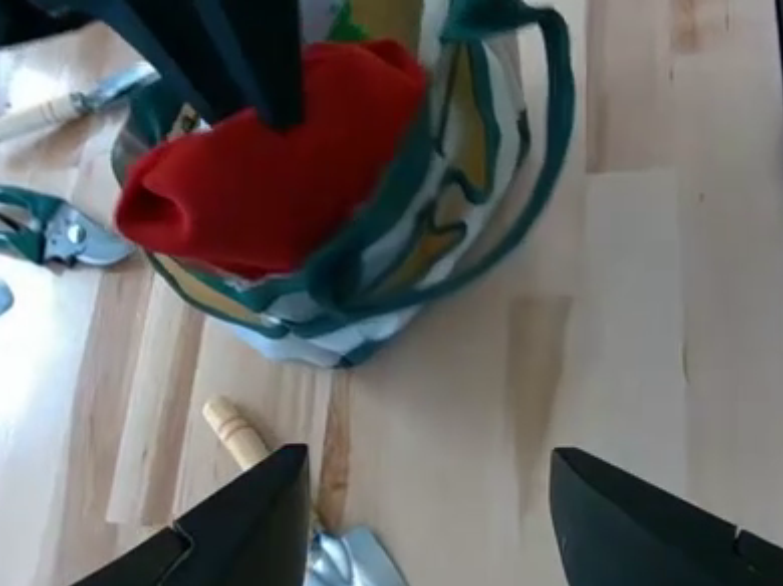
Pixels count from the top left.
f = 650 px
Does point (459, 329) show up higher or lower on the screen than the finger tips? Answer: Higher.
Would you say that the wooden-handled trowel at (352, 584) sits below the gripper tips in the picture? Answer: Yes.
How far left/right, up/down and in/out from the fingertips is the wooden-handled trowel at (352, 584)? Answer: 1.7 cm to the left / 15.2 cm down / 16.4 cm forward.
